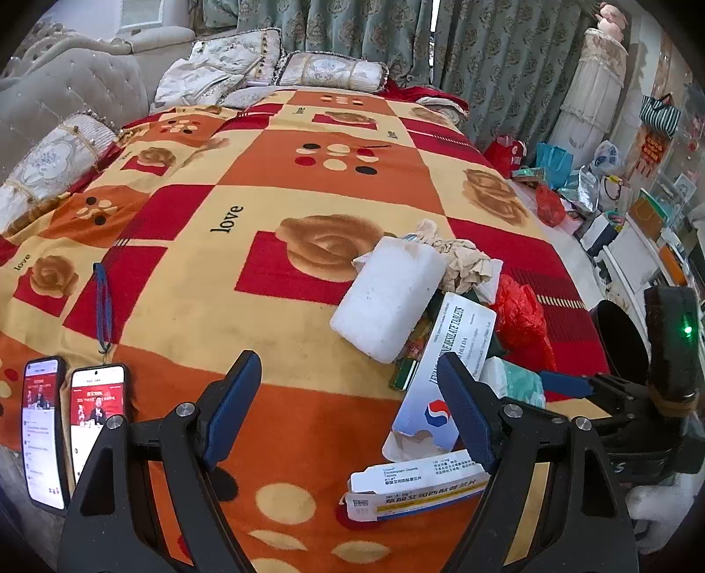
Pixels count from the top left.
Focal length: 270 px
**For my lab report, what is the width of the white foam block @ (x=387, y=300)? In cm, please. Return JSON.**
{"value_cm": 5.6}

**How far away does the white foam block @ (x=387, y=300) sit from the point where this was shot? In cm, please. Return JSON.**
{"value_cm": 18.5}

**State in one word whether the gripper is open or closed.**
Open

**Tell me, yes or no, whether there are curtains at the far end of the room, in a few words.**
Yes, patterned curtains hang there.

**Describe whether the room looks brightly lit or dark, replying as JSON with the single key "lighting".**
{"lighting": "brightly lit"}

